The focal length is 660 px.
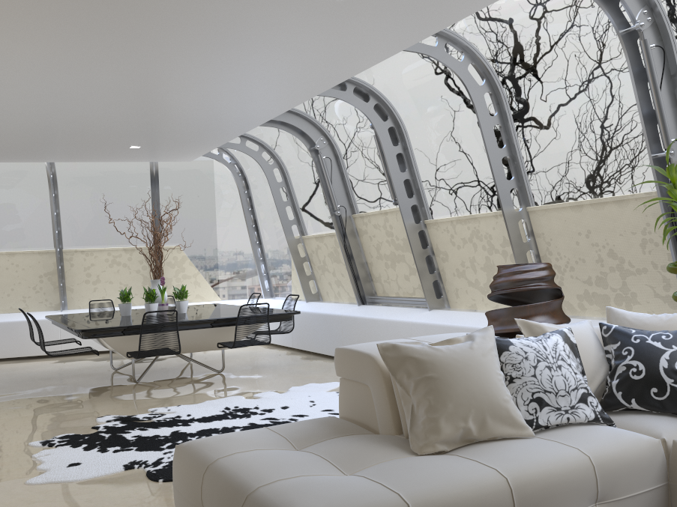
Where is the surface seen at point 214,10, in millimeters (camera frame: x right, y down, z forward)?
(-764, -1504, 4130)

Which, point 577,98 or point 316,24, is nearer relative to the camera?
point 316,24

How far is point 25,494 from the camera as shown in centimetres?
396

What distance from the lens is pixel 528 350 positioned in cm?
322

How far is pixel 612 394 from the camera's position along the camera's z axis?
3.34 meters

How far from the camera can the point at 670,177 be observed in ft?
5.82

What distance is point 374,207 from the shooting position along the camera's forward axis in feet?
27.2

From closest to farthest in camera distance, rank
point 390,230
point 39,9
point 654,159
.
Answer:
1. point 39,9
2. point 654,159
3. point 390,230

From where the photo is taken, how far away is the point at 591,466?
107 inches

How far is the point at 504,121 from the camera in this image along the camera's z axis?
19.7 feet

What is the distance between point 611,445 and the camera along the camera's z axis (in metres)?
2.85

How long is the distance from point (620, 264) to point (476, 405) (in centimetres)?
307

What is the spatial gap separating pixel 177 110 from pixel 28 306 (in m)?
5.91

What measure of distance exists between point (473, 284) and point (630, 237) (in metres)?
2.05

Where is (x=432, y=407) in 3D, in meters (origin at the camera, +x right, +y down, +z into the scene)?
(0.41, 0.67, 2.89)

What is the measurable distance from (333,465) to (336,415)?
291 cm

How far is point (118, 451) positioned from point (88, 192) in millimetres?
6850

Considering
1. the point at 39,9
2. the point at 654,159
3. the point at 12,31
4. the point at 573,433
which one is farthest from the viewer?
the point at 654,159

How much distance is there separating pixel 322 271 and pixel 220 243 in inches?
97.4

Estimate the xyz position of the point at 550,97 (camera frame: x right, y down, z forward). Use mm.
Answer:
(1760, -1293, 5538)

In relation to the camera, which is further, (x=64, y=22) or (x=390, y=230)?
(x=390, y=230)

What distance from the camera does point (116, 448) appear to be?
16.0 feet

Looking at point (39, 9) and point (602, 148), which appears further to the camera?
point (602, 148)
